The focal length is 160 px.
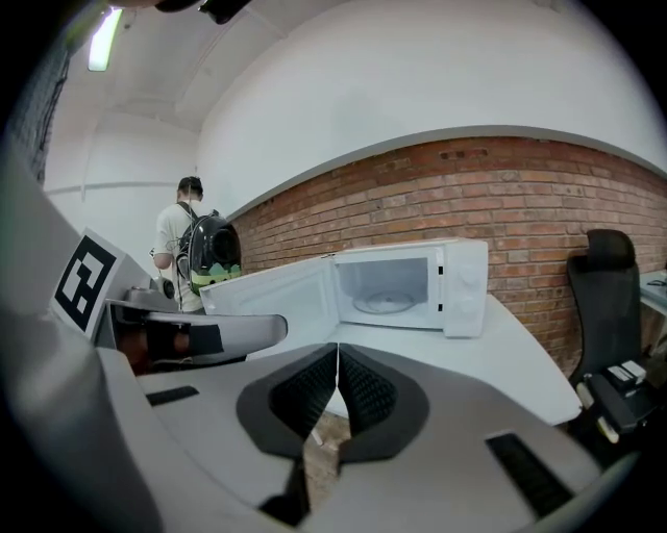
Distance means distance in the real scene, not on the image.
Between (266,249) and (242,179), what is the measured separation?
59.4 centimetres

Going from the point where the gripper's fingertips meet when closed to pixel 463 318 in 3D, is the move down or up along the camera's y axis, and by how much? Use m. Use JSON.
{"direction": "down", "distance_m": 0.082}

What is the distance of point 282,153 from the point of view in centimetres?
79.8

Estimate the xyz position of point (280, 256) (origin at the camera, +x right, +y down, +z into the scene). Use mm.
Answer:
(-406, -57, 1141)

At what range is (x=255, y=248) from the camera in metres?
1.291

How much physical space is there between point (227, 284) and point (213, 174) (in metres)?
1.881

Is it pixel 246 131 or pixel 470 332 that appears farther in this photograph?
pixel 246 131

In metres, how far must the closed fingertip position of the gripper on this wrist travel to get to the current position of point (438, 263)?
0.374

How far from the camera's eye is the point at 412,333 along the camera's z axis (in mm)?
426

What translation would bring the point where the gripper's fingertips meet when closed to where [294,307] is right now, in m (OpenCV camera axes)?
(-0.094, 0.055, 0.269)

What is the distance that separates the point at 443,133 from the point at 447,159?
4.70 inches

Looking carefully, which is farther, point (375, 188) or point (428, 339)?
point (375, 188)

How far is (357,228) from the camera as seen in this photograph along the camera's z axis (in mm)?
796

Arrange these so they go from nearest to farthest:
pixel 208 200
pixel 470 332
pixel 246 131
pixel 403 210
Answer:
pixel 470 332 → pixel 403 210 → pixel 246 131 → pixel 208 200

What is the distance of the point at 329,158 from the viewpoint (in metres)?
0.665

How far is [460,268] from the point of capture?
30.7 centimetres

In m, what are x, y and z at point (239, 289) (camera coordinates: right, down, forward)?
(-0.172, 0.046, 0.255)

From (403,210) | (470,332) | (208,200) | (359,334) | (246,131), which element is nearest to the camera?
(470,332)

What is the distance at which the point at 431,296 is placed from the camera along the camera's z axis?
379 millimetres

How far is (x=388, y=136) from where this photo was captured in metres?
0.519

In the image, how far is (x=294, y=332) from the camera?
14.59 inches

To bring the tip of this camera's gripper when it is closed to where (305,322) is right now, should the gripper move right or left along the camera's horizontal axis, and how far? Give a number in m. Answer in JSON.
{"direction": "left", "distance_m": 0.072}

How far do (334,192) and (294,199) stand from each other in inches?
11.88

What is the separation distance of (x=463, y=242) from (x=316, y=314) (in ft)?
1.396

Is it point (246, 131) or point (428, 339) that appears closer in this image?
point (428, 339)

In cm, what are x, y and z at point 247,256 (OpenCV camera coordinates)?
(-83.5, -7.3, 138.8)

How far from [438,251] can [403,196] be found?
41.2 cm
